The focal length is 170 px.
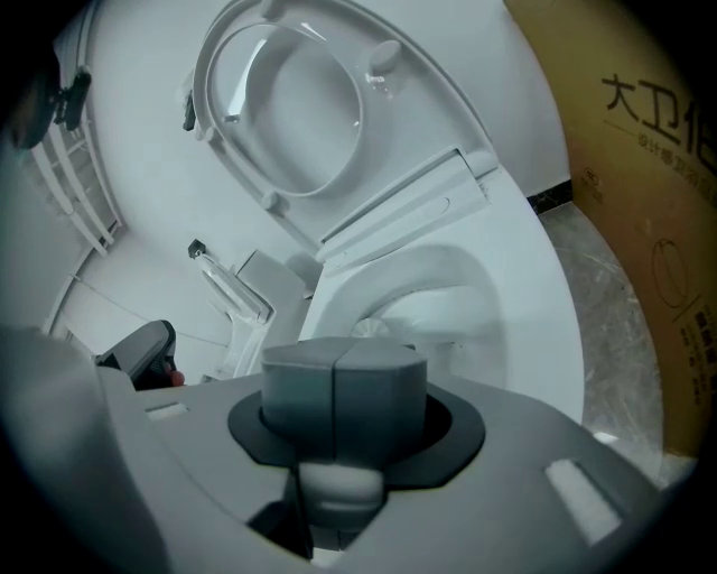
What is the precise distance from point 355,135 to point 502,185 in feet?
0.720

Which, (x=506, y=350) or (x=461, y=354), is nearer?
(x=506, y=350)

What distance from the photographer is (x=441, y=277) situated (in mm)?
244

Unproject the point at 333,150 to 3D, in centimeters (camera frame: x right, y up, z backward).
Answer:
(-4.6, 22.5, -24.6)

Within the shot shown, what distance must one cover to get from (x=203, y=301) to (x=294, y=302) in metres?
1.527

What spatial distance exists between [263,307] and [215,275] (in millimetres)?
253

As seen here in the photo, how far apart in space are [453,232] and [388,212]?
104 millimetres

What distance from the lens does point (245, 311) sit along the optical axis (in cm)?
67.4

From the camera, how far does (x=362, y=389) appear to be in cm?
5.2

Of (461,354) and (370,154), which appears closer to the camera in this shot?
(370,154)

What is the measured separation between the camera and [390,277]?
279 millimetres

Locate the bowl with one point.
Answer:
(538, 336)

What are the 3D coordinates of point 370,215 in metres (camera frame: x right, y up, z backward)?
(0.017, 0.110, -0.271)

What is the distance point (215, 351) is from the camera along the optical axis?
5.422 feet

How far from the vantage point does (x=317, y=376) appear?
5.3 centimetres

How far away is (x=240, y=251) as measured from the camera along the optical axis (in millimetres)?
1026

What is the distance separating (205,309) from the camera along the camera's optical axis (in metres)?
1.488

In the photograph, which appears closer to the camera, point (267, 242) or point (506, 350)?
point (506, 350)
